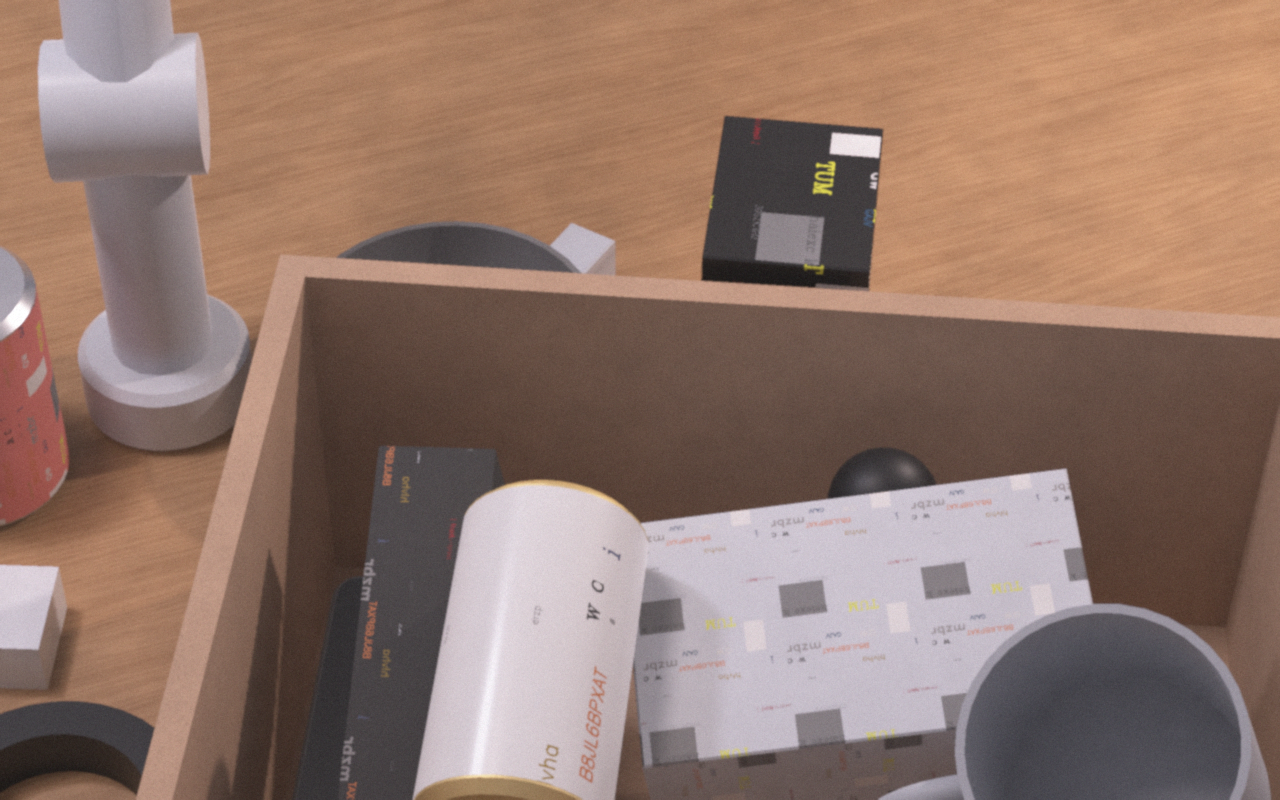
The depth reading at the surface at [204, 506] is 1.22 m.
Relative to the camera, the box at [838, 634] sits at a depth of 0.98 m.
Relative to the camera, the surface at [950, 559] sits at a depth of 0.99 m.
